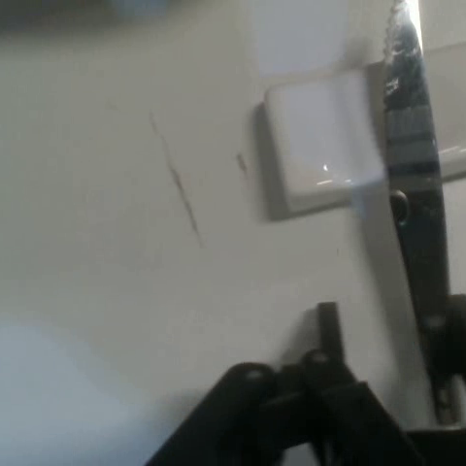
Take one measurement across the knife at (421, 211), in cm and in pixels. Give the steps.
Actual size ≈ 1.6 cm
Opposite edges: (393, 215), (444, 209)
Apparent size = √((444 − 393)² + (215 − 209)²) = 51 px
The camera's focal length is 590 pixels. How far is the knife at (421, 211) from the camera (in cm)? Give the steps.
Depth = focal length × actual size ÷ apparent size = 590 × 1.6 ÷ 51 = 18.5 cm
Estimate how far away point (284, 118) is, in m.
0.188
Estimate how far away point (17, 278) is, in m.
0.195
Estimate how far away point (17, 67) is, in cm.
20.5
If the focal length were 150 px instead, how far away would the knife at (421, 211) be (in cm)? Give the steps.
Depth = focal length × actual size ÷ apparent size = 150 × 1.6 ÷ 51 = 4.7 cm
